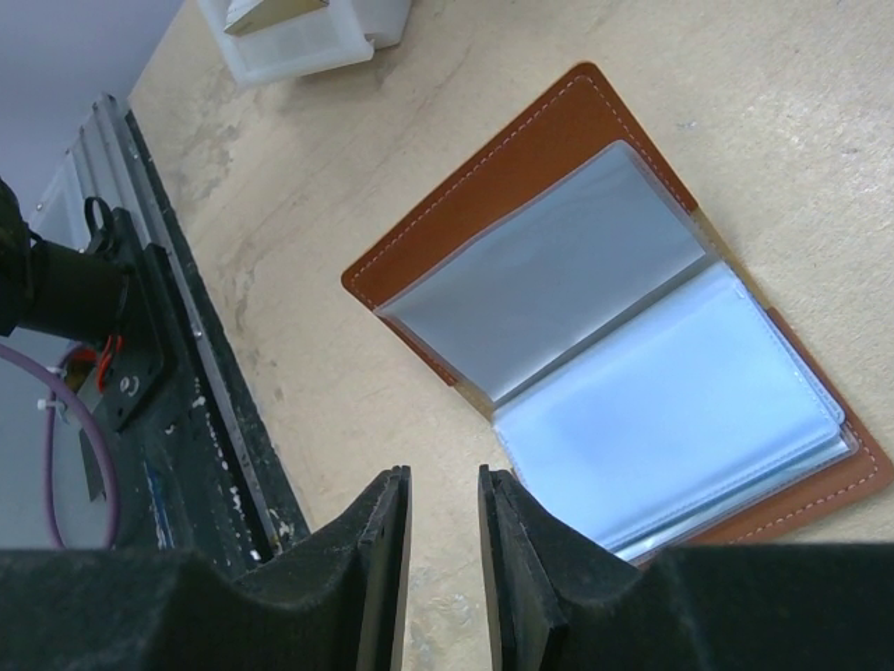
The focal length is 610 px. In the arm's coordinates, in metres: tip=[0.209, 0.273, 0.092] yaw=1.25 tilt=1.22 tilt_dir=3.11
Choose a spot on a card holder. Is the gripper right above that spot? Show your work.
Card holder: at (559, 285)
Going straight down, the gripper lands at: (577, 474)
Error right in the picture ≈ 0.009 m (as if seen from straight overhead; perspective puts the point's pixel left of the landing spot)
Error up in the picture ≈ 0.059 m
Picture right, in the arm's axes = (cos(yaw), sin(yaw)) = (cos(1.25), sin(1.25)) = (0.315, 0.949)
Picture up, in the arm's axes = (-sin(yaw), cos(yaw)) = (-0.949, 0.315)
Move = error right * picture right + error up * picture up = 0.009 * (0.315, 0.949) + 0.059 * (-0.949, 0.315) = (-0.053, 0.027) m
Goal = tip + move = (0.209, 0.273) + (-0.053, 0.027) = (0.156, 0.300) m
Length of the move = sqrt((-0.053)^2 + 0.027^2) = 0.059 m
Lined up (within 0.02 m)? 0.059 >= 0.02, so no
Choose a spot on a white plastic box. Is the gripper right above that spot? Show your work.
White plastic box: at (330, 38)
Going straight down, the gripper lands at: (577, 474)
Error right in the picture ≈ -0.119 m
Error up in the picture ≈ 0.237 m
Picture right, in the arm's axes = (cos(yaw), sin(yaw)) = (cos(1.25), sin(1.25)) = (0.315, 0.949)
Picture up, in the arm's axes = (-sin(yaw), cos(yaw)) = (-0.949, 0.315)
Move = error right * picture right + error up * picture up = -0.119 * (0.315, 0.949) + 0.237 * (-0.949, 0.315) = (-0.262, -0.038) m
Goal = tip + move = (0.209, 0.273) + (-0.262, -0.038) = (-0.053, 0.235) m
Length of the move = sqrt((-0.262)^2 + (-0.038)^2) = 0.265 m
Lined up (within 0.02 m)? 0.265 >= 0.02, so no
